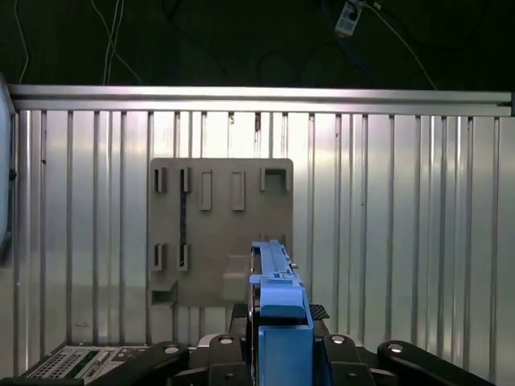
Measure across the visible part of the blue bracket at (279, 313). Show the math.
Physical size ~ 2.0 cm
Opposite edges: (261, 315), (309, 311)
Apparent size = sqrt((309 - 261)**2 + (315 - 311)**2) = 48 px
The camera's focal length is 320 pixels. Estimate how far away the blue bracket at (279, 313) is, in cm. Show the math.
Distance = focal length * physical size / apparent size = 320 * 2.0 / 48 = 13.3 cm
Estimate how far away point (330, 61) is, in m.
1.29
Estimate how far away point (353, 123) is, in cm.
47.6
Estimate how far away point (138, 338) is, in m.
0.47
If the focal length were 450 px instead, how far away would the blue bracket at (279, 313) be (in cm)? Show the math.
Distance = focal length * physical size / apparent size = 450 * 2.0 / 48 = 18.8 cm
